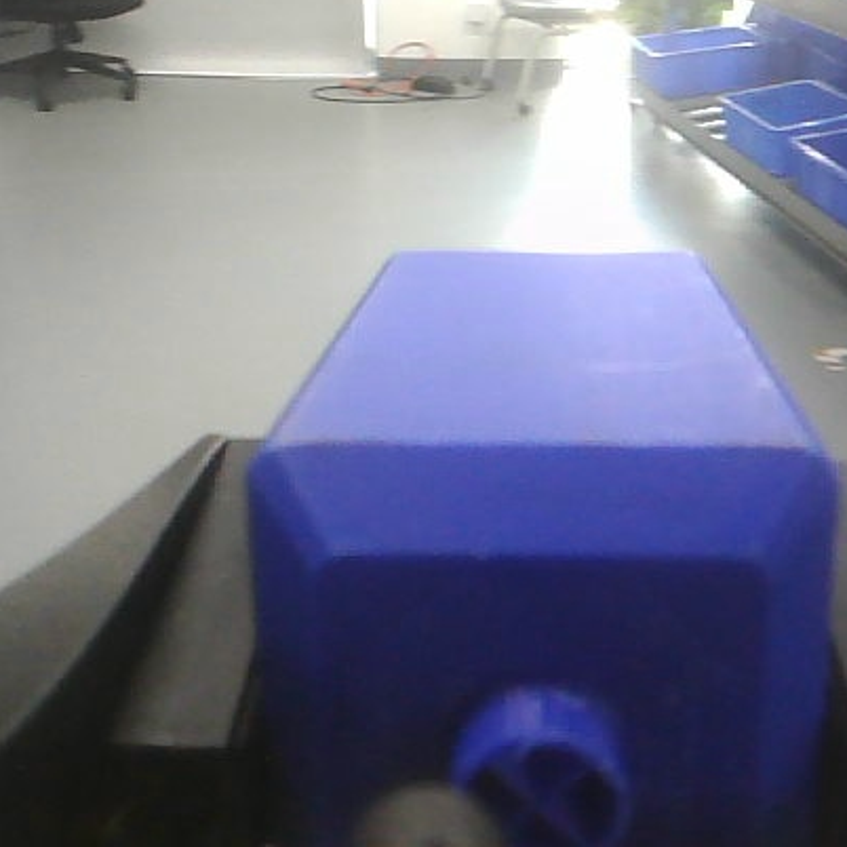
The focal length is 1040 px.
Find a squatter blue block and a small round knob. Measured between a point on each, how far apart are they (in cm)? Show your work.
Squatter blue block: at (546, 466), depth: about 7.7 cm
Small round knob: at (542, 782), depth: about 6.9 cm
Difference in the image plane: about 1.9 cm
Depth difference = 7.7 - 6.9 = 0.8 cm
Total distance = sqrt(difference in the image plane^2 + depth difference^2) = sqrt(1.9^2 + 0.8^2) = 2.1 cm
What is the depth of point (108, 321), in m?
2.327
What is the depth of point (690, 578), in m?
0.069
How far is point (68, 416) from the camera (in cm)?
196.1
